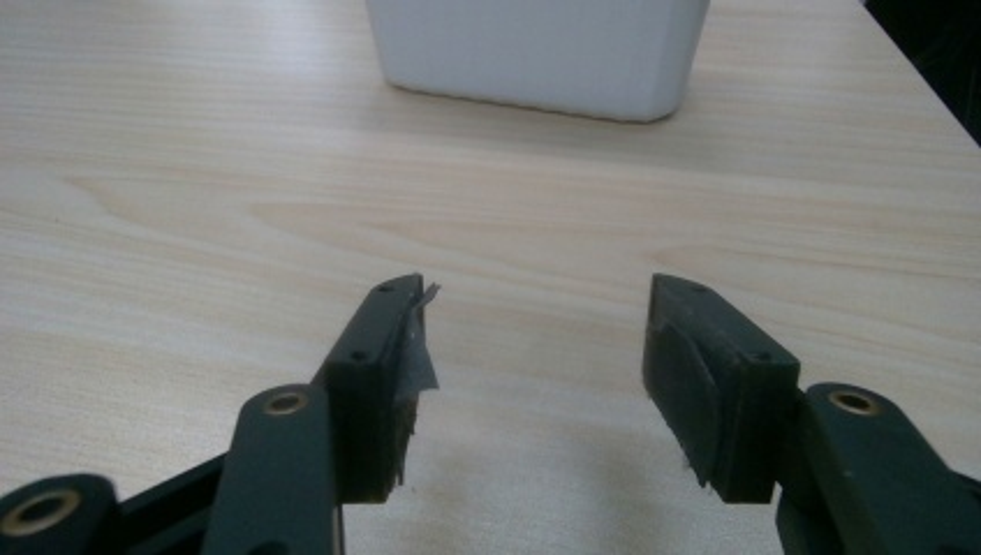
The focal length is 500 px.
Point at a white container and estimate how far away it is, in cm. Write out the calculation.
Location: (581, 56)
Endpoints: (382, 60), (690, 60)
Size in pixels = 690 - 382 = 308 px
Real size ≈ 13.6 cm
Distance = focal length · real size / size in pixels = 500 · 13.6 / 308 = 22.1 cm
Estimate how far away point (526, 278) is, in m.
0.161
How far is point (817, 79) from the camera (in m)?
0.237
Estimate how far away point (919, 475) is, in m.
0.052
